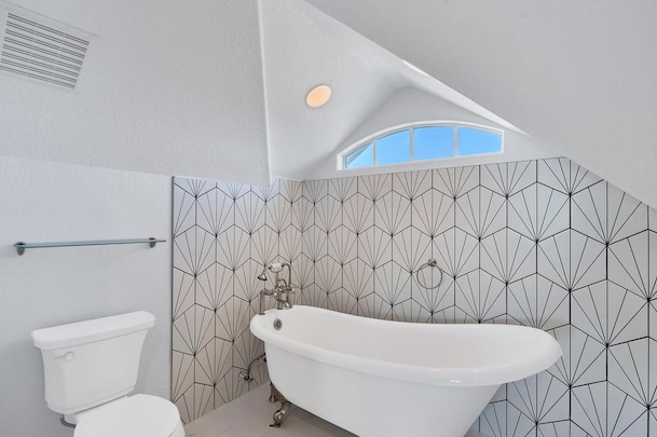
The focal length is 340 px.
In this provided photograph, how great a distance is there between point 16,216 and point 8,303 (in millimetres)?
407

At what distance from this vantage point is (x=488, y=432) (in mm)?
2257

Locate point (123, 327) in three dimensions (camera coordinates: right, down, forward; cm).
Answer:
(-106, 56, 178)

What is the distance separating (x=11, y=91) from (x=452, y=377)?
2.23 metres

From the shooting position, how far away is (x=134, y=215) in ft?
6.76

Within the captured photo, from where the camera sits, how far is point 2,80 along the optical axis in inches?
55.2

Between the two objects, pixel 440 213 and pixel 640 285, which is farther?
pixel 440 213

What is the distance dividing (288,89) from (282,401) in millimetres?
2102

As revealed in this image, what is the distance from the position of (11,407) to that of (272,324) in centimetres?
142

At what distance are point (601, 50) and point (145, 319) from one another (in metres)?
2.23

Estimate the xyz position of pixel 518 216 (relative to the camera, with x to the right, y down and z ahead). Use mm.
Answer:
(1199, -15, 2184)

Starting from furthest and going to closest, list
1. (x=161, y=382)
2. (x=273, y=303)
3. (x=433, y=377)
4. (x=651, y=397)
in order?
1. (x=273, y=303)
2. (x=161, y=382)
3. (x=651, y=397)
4. (x=433, y=377)

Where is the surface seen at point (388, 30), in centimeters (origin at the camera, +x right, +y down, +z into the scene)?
(23, -70, 129)

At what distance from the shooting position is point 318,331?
104 inches

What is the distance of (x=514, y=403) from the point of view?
218 centimetres

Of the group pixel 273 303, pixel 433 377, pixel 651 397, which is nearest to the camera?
pixel 433 377

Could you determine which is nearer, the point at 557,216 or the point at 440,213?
the point at 557,216

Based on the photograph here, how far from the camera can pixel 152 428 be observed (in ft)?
4.84

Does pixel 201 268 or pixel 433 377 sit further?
pixel 201 268

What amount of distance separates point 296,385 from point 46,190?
1.69 metres

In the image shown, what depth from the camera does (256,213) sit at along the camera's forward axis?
2811 mm

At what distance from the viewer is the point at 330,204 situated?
3.03 meters

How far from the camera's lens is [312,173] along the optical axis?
315cm
